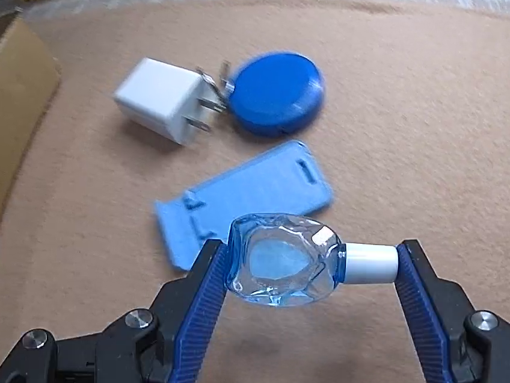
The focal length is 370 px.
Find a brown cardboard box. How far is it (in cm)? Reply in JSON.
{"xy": [2, 58], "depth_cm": 16.7}
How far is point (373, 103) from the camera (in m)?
0.195
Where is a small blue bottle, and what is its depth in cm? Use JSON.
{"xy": [286, 259], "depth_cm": 10.9}
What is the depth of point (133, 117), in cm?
19.4
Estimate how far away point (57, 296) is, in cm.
15.3
